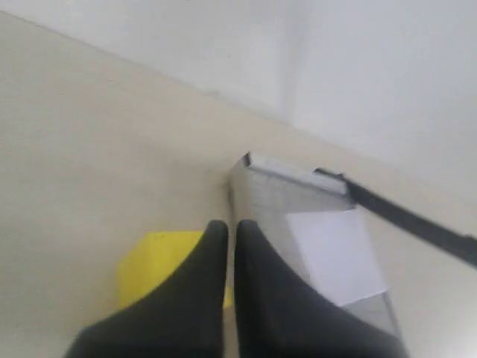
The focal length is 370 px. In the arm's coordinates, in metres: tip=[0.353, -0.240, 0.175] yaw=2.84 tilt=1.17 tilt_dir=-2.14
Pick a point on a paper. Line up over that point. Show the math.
Paper: pixel (332, 239)
Where the gripper would land: below the image
Offset right in the image ≈ 0.235 m
Offset up in the image ≈ 0.165 m
Image right, in the arm's axes = (cos(yaw), sin(yaw)) = (cos(2.84), sin(2.84)) = (-0.955, 0.297)
Image up, in the arm's axes = (-sin(yaw), cos(yaw)) = (-0.297, -0.955)
Move = offset right × image right + offset up × image up = 0.235 × (-0.955, 0.297) + 0.165 × (-0.297, -0.955) = (-0.273, -0.088) m
Goal = tip + move = (0.353, -0.240) + (-0.273, -0.088) = (0.080, -0.328) m
Length of the move = √((-0.273)² + (-0.088)²) = 0.287 m
Lined up already (within 0.02 m)? 0.287 ≥ 0.02, so no
